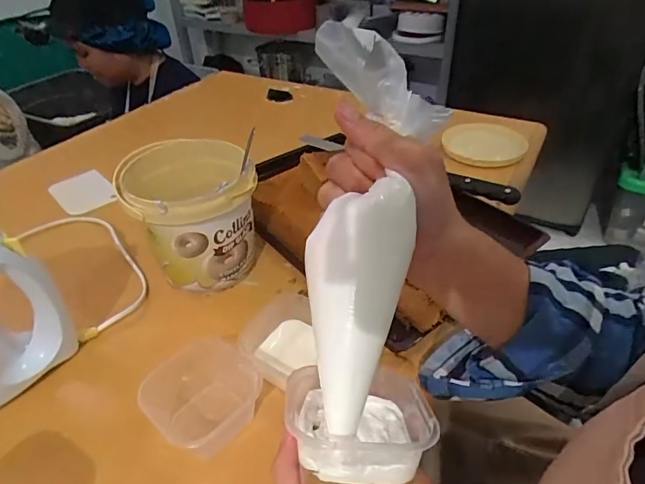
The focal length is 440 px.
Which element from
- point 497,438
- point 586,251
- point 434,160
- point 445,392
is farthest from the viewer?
point 586,251

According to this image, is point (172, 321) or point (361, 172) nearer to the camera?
point (361, 172)

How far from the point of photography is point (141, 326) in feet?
1.414

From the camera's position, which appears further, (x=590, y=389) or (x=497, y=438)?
(x=497, y=438)

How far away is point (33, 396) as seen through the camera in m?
0.382

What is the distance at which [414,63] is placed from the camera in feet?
6.731

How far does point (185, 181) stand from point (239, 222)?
104mm

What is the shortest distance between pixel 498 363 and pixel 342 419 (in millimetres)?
144

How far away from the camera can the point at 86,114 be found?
79.10 inches

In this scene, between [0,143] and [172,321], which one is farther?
[0,143]

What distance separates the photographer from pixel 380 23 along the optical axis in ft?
6.571

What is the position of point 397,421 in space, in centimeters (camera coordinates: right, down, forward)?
(4.3, 10.4, 25.4)

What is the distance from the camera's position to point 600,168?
1693mm

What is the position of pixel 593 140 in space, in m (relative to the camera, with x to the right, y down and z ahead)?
(0.989, -0.370, 1.590)

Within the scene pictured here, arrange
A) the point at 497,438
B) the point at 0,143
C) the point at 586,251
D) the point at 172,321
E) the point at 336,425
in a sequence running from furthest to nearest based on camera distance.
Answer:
the point at 0,143, the point at 586,251, the point at 497,438, the point at 172,321, the point at 336,425

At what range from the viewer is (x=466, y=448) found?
1.684ft

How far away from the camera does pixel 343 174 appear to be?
0.905 ft

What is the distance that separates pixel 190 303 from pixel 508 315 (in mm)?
313

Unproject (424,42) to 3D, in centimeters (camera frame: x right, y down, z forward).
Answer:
(43.9, -85.8, 187.9)

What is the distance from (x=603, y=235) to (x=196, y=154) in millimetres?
1627

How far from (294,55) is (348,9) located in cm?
33.8

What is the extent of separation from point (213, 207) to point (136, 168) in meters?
0.124

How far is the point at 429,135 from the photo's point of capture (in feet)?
0.832
